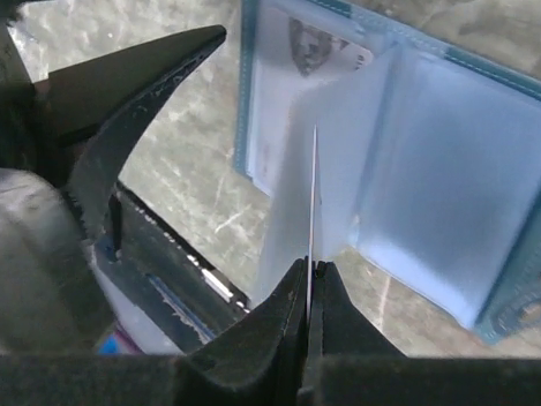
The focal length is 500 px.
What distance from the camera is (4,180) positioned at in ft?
0.287

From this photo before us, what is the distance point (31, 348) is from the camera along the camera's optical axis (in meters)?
0.089

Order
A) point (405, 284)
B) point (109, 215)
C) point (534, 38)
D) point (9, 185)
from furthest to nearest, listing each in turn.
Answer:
point (109, 215) → point (405, 284) → point (534, 38) → point (9, 185)

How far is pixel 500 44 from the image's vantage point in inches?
5.96

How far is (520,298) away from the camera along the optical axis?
17.3 cm

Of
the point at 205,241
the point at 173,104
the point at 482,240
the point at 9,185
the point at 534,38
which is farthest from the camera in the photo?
the point at 205,241

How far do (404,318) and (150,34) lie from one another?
20.9 centimetres

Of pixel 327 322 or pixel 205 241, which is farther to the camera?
pixel 205 241

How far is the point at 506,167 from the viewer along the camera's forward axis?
0.156 m

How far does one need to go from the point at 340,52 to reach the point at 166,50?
7.2 centimetres

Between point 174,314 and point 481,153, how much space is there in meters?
0.318

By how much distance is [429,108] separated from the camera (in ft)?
0.553

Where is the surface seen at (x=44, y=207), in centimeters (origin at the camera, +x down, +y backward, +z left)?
(0.1, -8.8, 3.7)

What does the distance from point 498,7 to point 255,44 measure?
0.348 feet

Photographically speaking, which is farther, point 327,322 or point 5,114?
point 5,114

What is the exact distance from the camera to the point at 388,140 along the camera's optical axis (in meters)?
0.188

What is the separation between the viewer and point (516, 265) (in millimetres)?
168

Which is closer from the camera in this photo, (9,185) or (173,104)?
(9,185)

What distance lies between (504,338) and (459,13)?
127mm

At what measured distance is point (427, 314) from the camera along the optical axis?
21.9cm

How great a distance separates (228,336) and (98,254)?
0.428 m

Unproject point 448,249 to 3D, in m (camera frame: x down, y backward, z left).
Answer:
(0.018, -0.186, -0.069)

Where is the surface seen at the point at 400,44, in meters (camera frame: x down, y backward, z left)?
(-0.056, -0.171, -0.046)
